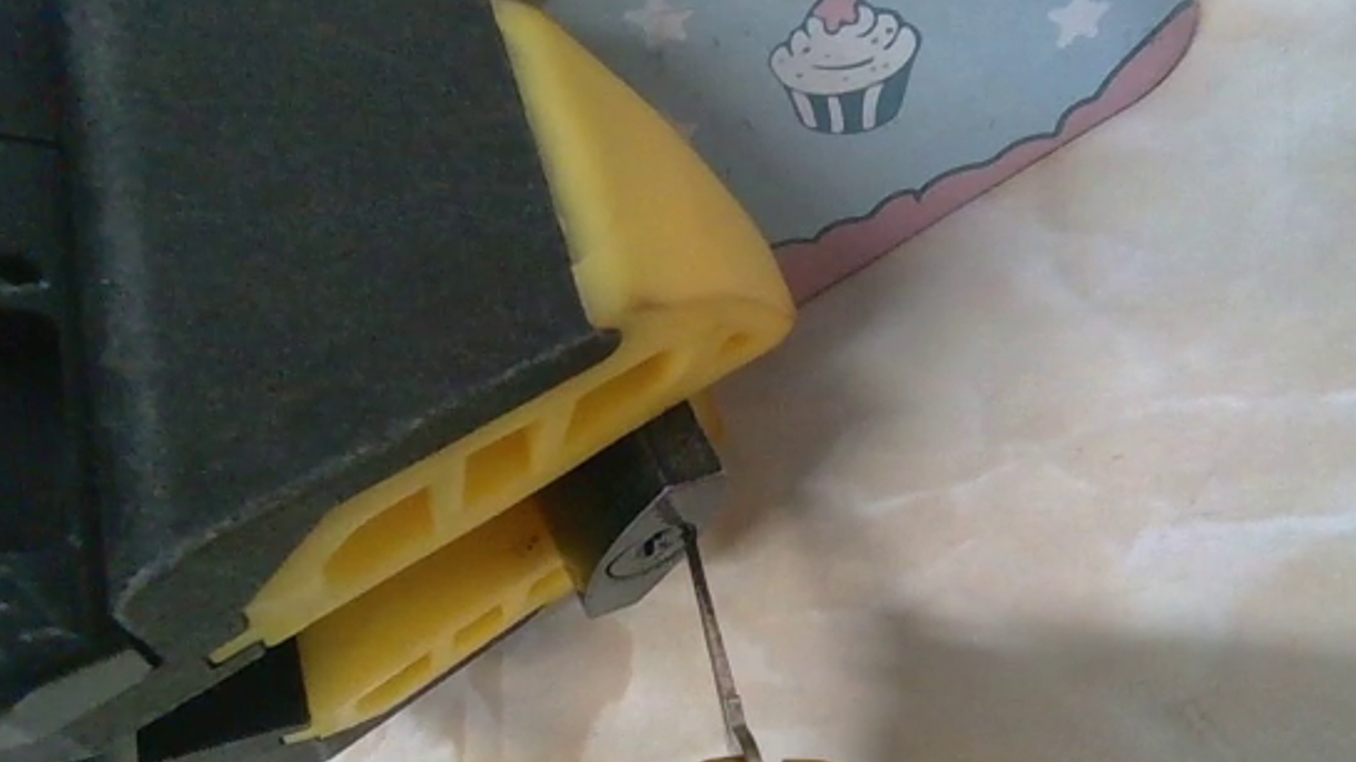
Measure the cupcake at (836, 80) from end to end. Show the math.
Physical size ~ 1.6 cm
Endpoints: (801, 123), (892, 14)
Size in pixels = sqrt((892 - 801)**2 + (123 - 14)**2) = 142 px
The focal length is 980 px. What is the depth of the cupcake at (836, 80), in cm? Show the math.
Depth = focal length * physical size / size in pixels = 980 * 1.6 / 142 = 11.0 cm
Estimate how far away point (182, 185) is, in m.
0.07
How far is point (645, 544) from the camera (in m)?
0.11
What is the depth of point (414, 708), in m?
0.17
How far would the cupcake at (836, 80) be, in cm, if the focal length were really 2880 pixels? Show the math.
Depth = focal length * physical size / size in pixels = 2880 * 1.6 / 142 = 32.5 cm
